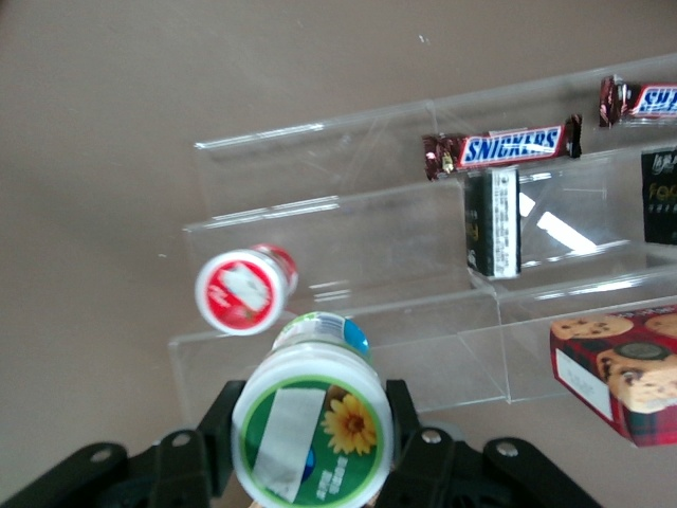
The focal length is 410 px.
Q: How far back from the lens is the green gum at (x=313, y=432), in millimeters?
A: 127 mm
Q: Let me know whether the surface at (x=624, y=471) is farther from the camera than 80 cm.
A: No
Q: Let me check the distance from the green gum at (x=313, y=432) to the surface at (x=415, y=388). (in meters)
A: 0.174 m
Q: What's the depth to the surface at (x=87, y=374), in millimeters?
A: 450 mm
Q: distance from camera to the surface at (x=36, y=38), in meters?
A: 0.415 m
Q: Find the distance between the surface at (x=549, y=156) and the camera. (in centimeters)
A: 36.4 cm
